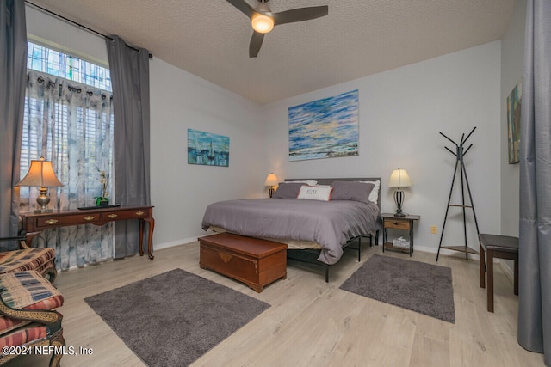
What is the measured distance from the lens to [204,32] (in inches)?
112

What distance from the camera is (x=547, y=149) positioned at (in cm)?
126

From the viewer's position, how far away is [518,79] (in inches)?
90.7

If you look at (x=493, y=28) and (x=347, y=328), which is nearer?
(x=347, y=328)

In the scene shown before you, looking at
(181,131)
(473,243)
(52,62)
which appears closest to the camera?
(52,62)

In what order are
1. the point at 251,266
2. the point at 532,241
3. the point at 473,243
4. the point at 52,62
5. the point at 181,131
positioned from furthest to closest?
the point at 181,131
the point at 473,243
the point at 52,62
the point at 251,266
the point at 532,241

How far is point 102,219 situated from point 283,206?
207 cm

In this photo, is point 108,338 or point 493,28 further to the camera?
point 493,28

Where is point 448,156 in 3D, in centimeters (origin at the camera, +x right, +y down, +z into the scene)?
(249, -38, 329)

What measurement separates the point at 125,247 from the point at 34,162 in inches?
55.6

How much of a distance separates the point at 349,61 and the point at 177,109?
9.32 ft

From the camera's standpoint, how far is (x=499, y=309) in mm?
1814

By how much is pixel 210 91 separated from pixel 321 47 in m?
2.18

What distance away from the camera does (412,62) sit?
11.6 feet

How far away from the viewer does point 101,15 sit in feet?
8.52

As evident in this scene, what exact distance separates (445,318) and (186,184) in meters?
3.70

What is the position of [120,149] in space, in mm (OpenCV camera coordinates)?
(-2033, -442, 3018)

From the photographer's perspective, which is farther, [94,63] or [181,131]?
[181,131]

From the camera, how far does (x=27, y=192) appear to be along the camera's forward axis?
242cm

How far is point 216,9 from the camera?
2467 mm

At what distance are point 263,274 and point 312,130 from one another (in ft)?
10.6

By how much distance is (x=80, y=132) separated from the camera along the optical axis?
2.77m

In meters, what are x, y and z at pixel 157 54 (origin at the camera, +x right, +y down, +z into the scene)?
(-1.75, -1.92, 3.41)
